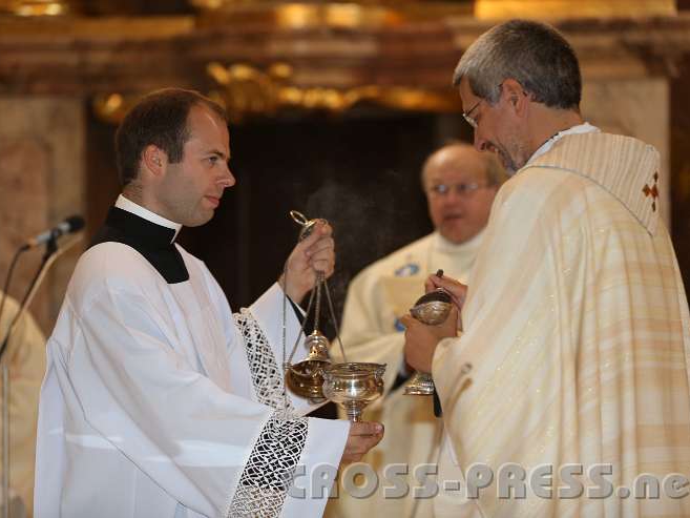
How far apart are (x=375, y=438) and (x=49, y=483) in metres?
1.01

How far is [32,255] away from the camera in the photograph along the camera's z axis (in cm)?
1439

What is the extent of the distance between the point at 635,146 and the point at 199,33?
26.9 ft

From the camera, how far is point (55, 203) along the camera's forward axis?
14699mm

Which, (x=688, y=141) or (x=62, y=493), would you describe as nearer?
(x=62, y=493)

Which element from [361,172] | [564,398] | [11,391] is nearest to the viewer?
[564,398]

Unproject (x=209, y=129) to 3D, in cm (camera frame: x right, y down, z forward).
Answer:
(-41, -39, 728)

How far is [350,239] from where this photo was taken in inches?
442

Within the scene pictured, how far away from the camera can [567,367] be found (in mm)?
6020

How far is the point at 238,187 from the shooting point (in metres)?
16.4

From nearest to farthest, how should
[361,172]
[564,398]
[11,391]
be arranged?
[564,398] < [11,391] < [361,172]

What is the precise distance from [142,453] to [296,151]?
32.3 ft

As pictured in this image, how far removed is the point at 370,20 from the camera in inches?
571

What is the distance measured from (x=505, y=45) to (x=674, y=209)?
7.68 m

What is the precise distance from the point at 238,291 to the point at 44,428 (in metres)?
9.19

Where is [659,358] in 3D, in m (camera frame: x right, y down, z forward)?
(0.83, 0.26, 6.31)

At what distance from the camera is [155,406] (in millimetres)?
6508

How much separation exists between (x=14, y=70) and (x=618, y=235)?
8.97 metres

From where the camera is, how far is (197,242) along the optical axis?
53.6 ft

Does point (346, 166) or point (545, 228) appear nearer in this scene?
point (545, 228)

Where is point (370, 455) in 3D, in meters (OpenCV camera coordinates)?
(0.11, 0.85, 10.41)

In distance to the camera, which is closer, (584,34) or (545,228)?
(545,228)

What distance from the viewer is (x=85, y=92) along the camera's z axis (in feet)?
48.7
